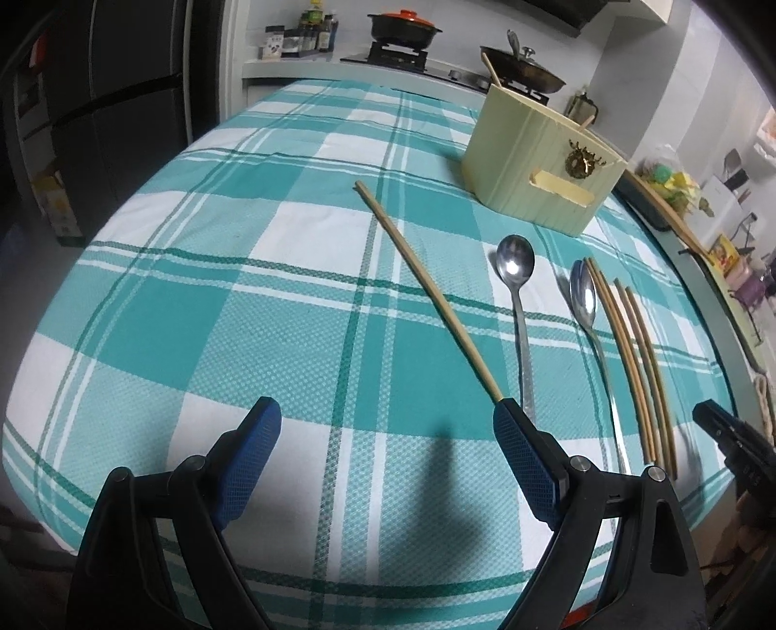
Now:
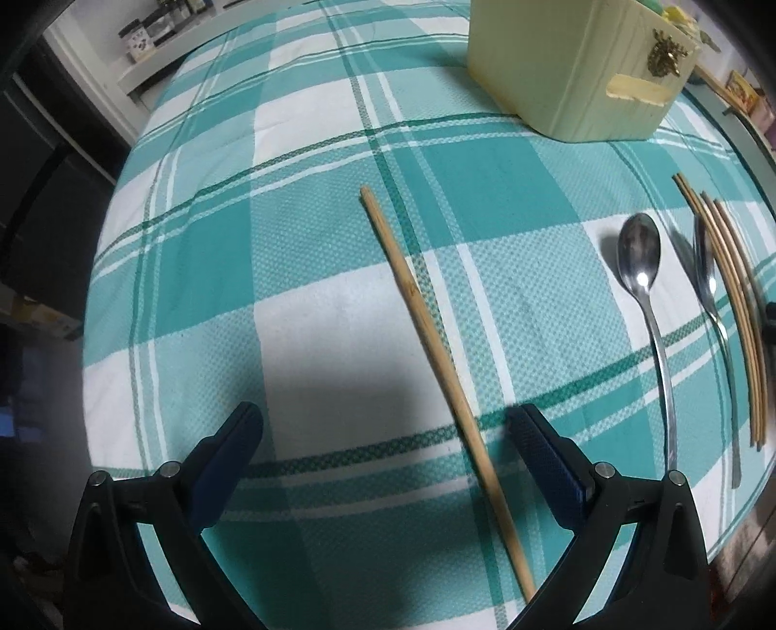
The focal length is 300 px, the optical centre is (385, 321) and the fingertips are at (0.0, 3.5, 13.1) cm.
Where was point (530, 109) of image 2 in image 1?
[480, 188]
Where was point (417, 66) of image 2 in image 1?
[431, 153]
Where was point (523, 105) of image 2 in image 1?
[478, 185]
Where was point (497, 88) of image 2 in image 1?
[470, 176]
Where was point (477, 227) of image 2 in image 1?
[414, 218]
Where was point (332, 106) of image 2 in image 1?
[371, 150]
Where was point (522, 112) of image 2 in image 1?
[476, 190]
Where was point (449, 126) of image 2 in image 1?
[427, 182]
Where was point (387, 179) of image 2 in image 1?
[379, 187]
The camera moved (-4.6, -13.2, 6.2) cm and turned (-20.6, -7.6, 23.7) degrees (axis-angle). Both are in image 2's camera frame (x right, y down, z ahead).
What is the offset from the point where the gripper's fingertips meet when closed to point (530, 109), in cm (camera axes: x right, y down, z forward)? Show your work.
In image 1: (480, 188)
Lens distortion: too large to triangulate
Depth ~ 14.4 cm
Right of the camera ~ 9.6 cm
Down from the camera ~ -14.0 cm
From the fingertips = (right, down, depth) - fingertips = (9.6, -14.0, 14.4) - (0.0, 3.5, 13.1) = (9.6, -17.5, 1.3) cm
Between the fingers? no
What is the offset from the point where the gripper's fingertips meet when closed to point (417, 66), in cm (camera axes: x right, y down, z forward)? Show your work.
In image 1: (431, 153)
Lens distortion: too large to triangulate
Depth ~ 18.4 cm
Right of the camera ~ 2.7 cm
Down from the camera ~ -21.5 cm
From the fingertips = (right, down, depth) - fingertips = (2.7, -21.5, 18.4) - (0.0, 3.5, 13.1) = (2.7, -25.0, 5.3) cm
Between the fingers? no
